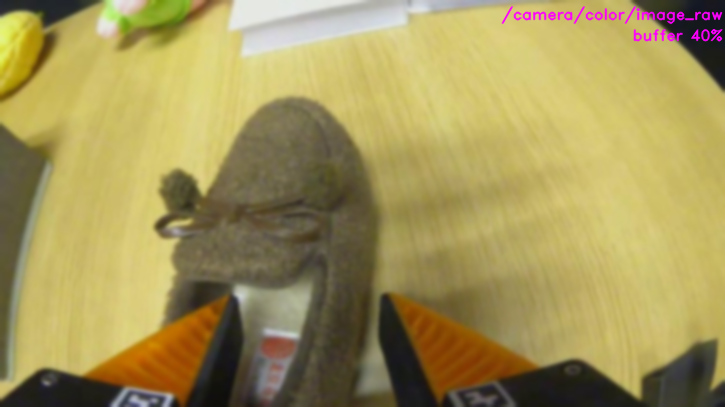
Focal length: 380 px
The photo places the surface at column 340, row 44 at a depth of 31.1 centimeters.
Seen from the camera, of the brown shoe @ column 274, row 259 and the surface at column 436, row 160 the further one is the surface at column 436, row 160.
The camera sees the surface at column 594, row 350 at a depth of 16.6 centimeters.
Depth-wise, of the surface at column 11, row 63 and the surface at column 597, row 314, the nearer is the surface at column 597, row 314.
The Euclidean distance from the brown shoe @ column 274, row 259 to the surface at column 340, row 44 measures 25.1 centimeters.
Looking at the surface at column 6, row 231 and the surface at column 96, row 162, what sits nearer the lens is the surface at column 6, row 231.
